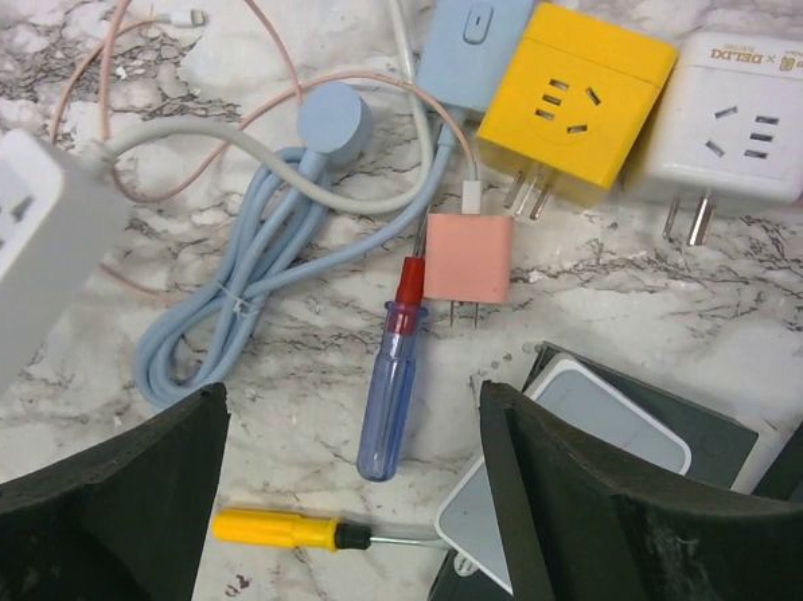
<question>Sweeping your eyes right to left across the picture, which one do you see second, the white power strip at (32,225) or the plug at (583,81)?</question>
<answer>the white power strip</answer>
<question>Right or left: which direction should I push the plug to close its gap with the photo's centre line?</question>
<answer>left</answer>
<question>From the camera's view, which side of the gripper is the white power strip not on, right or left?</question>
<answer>right</answer>
